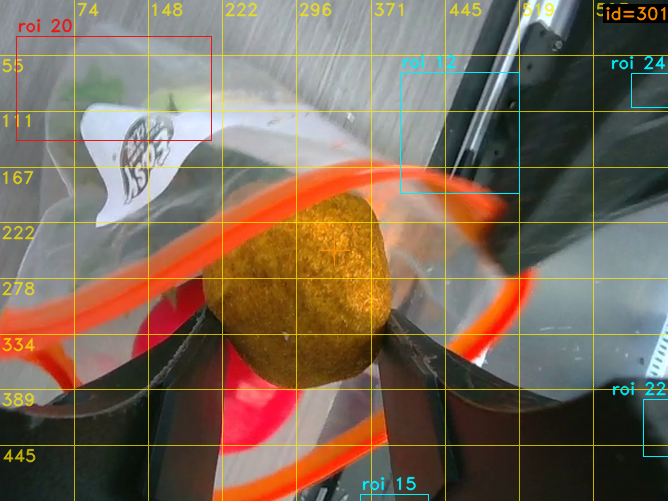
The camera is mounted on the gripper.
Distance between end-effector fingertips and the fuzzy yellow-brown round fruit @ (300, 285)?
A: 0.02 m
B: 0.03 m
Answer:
B
